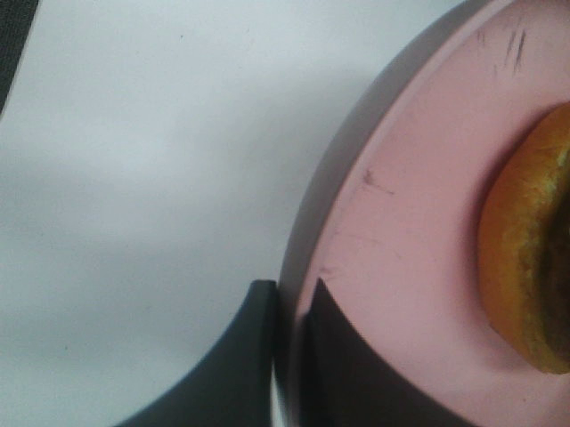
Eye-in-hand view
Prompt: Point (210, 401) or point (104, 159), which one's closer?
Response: I'd say point (210, 401).

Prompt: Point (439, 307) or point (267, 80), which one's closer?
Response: I'd say point (439, 307).

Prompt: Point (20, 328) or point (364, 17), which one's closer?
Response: I'd say point (20, 328).

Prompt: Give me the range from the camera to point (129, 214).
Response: 22.3 centimeters, roughly.

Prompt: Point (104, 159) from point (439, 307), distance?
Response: Estimated: 15.9 centimeters.

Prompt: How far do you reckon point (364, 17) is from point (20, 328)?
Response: That's roughly 24.0 centimeters.

